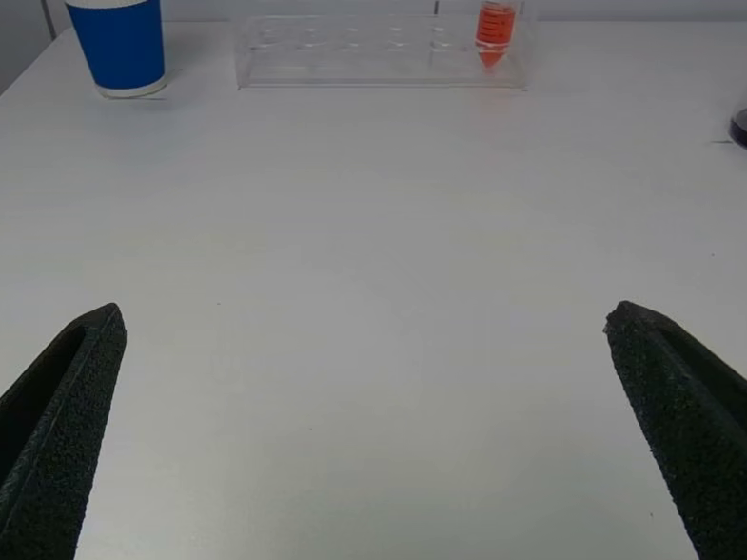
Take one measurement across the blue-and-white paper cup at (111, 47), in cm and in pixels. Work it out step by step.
Actual size ~ 6.2 cm
Opposite edges: (82, 50), (162, 43)
Apparent size = sqrt((162 - 82)**2 + (50 - 43)**2) = 80 px
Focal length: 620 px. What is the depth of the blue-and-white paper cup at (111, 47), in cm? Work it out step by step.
Distance from the camera = focal length * actual size / apparent size = 620 * 6.2 / 80 = 48.0 cm
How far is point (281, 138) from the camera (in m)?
0.456
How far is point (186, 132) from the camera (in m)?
0.467
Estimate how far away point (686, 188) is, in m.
0.399
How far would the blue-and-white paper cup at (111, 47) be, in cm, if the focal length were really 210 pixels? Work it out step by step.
Distance from the camera = focal length * actual size / apparent size = 210 * 6.2 / 80 = 16.3 cm
